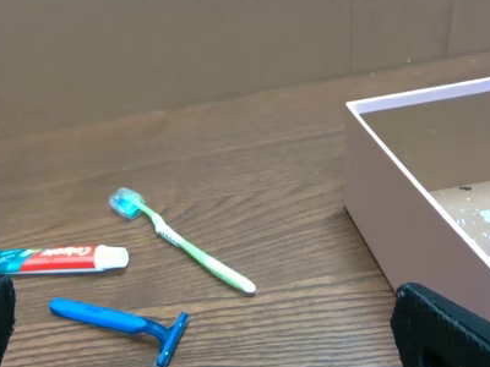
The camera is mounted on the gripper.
- Poking the white-capped toothpaste tube so it moves away from the image's vertical centre line: left or right side?
- right
- Would panning the wrist camera slightly left bring the white-capped toothpaste tube nearer the image centre?
- yes
